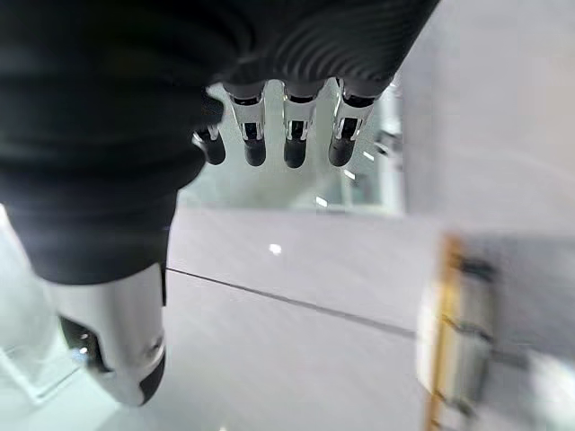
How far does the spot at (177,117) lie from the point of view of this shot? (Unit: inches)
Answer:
Close to 2.4 in.
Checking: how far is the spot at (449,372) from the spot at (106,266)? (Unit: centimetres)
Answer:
They're about 40.9 cm apart.
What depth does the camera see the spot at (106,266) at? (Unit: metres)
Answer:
Its depth is about 0.073 m.
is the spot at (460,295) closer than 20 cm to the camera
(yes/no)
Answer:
No.
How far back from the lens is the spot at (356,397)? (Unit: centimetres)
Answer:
Looks like 56.2 cm.
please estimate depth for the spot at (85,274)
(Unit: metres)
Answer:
Roughly 0.075 m from the viewpoint.
